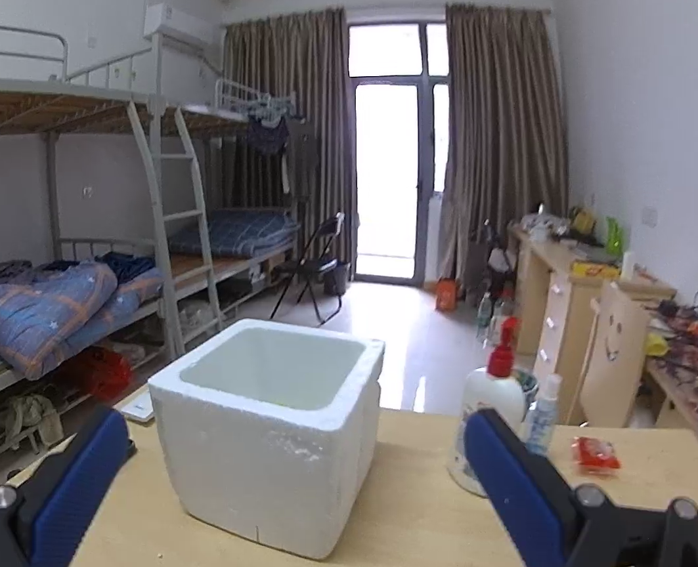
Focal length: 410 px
Compute the norm of the vector from the spot at pixel 283,267 to the spot at pixel 472,139. In m, please. -> 1.94 meters.
Tell which is farther away: the spot at pixel 140,15 or the spot at pixel 21,403. -> The spot at pixel 140,15.
Judging from the image, how far is the spot at pixel 75,315 from the spot at pixel 21,403 (m)? -> 0.51 meters.
Report the depth value at the spot at pixel 260,44. In m, please. -> 3.44 meters.
Distance between the spot at pixel 140,15 and the spot at pixel 260,44 please
In m, please. -> 1.31 meters.
The spot at pixel 472,139: less than 2.2 meters from camera? Write 1 for yes and 0 for no. -> 0
Quick one: the spot at pixel 75,315 nearer the lens than the spot at pixel 343,338? Write 1 for yes and 0 for no. -> 0
